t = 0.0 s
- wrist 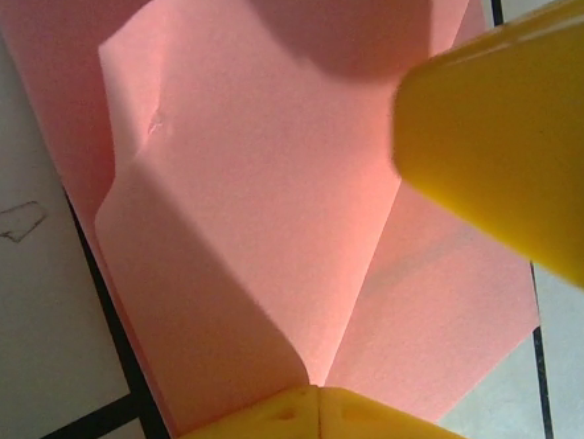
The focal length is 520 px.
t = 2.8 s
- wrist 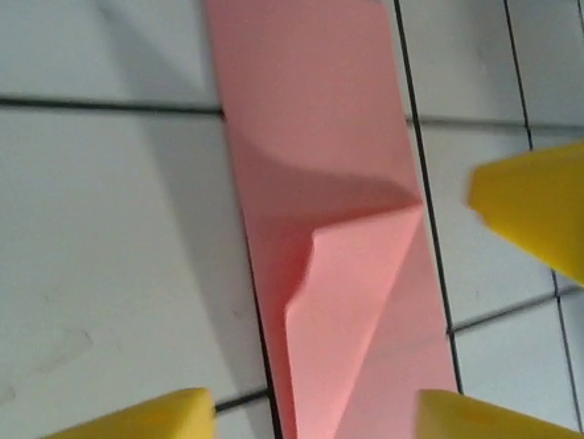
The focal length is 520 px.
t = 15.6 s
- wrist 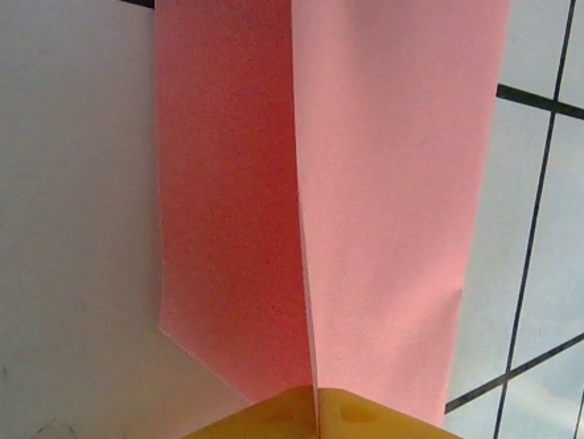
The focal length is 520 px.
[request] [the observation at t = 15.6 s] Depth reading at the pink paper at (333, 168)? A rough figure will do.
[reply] 11 cm.
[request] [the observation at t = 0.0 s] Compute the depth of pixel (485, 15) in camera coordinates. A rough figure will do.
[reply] 12 cm.
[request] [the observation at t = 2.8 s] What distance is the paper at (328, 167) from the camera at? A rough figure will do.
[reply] 21 cm.
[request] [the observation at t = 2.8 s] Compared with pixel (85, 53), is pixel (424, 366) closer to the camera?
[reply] No.
